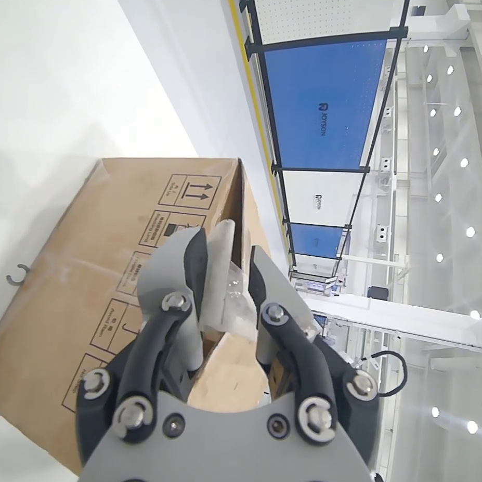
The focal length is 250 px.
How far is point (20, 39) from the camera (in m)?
0.18
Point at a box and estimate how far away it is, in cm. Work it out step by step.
Position in the image: (73, 314)
Endpoints: (5, 417), (219, 159)
Size in pixels = √((219 - 5)² + (417 - 159)²) = 335 px
Actual size ≈ 24.4 cm
Depth = focal length × actual size / size in pixels = 250 × 24.4 / 335 = 18.2 cm
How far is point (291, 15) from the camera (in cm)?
167.9
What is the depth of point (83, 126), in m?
0.24
